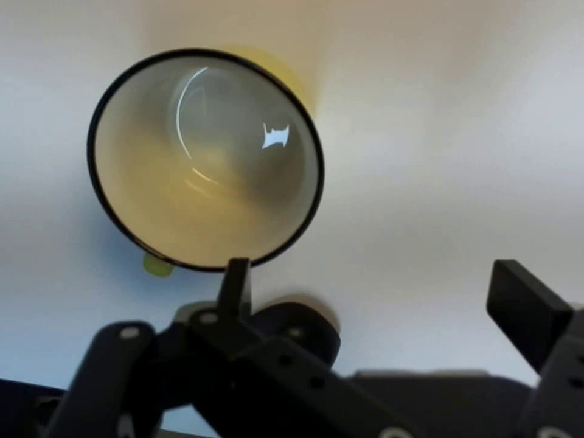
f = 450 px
How far back from the lens is the point at (393, 354) (meters)? Number only. 0.333
What's the z-distance of the point at (502, 152) from the camera (meters)? Number only. 0.255
distance camera the point at (15, 219)
Report lengths in meters. Number only. 0.293
From the camera's viewpoint, is the point at (105, 313) closer in than the point at (365, 381)? Reply YES or NO. NO.
